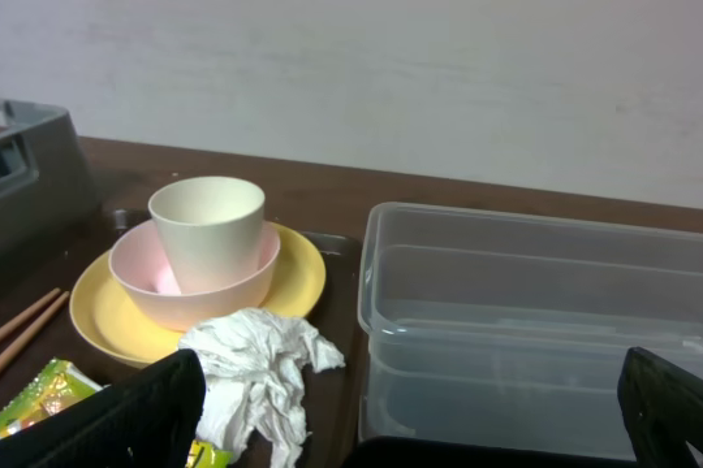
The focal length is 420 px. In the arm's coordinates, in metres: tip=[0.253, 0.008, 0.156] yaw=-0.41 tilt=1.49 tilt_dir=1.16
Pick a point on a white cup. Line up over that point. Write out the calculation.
White cup: at (206, 208)
Where the gripper would land: below the image
Offset right in the image ≈ -0.145 m
Offset up in the image ≈ 0.217 m
Image right, in the arm's axes = (cos(yaw), sin(yaw)) = (cos(-0.41), sin(-0.41)) = (0.917, -0.399)
Image up, in the arm's axes = (-sin(yaw), cos(yaw)) = (0.399, 0.917)
Move = offset right * image right + offset up * image up = -0.145 * (0.917, -0.399) + 0.217 * (0.399, 0.917) = (-0.046, 0.257) m
Target = tip + move = (0.253, 0.008) + (-0.046, 0.257) = (0.207, 0.265) m
Distance to move = sqrt((-0.046)^2 + 0.257^2) = 0.261 m
Lined up already (within 0.02 m)? 0.261 >= 0.02, so no
